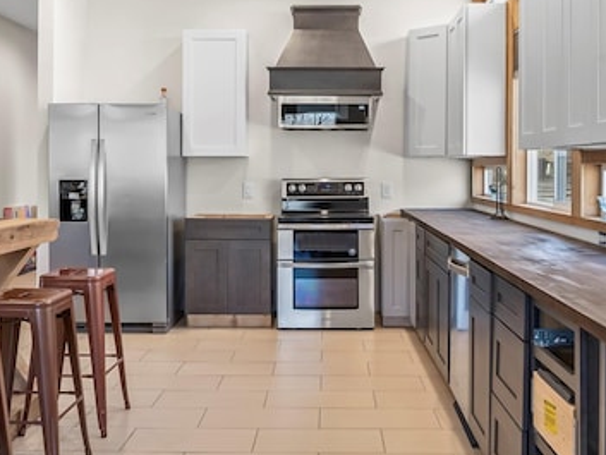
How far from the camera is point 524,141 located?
10.7ft

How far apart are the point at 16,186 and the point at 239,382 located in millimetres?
5175

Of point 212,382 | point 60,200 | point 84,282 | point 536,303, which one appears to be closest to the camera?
point 536,303

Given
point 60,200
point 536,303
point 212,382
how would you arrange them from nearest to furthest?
point 536,303 < point 212,382 < point 60,200

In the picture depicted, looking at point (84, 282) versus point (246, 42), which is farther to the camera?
point (246, 42)

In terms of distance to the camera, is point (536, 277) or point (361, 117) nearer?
point (536, 277)

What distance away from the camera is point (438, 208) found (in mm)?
5757

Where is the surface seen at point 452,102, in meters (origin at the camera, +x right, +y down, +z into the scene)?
(1.10, -0.93, 4.84)

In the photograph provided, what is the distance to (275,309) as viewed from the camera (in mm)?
5564

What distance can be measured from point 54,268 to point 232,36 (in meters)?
2.31

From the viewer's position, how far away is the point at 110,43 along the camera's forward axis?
572cm

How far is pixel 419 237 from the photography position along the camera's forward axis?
4.87 meters

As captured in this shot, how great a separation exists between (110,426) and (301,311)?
6.98 feet

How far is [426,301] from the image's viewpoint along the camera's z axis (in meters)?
4.53

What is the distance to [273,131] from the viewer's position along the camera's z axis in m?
5.73

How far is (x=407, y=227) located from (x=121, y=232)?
7.51 ft

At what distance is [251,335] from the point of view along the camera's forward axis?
5.20 meters

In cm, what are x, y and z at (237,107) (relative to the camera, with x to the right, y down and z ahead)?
(-53, -99, 543)

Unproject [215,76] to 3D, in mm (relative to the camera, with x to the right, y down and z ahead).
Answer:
(-717, -1242, 5402)

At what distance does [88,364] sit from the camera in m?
4.60

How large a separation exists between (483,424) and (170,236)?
309 centimetres

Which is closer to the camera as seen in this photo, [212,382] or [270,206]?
[212,382]

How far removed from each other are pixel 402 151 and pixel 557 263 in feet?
10.6
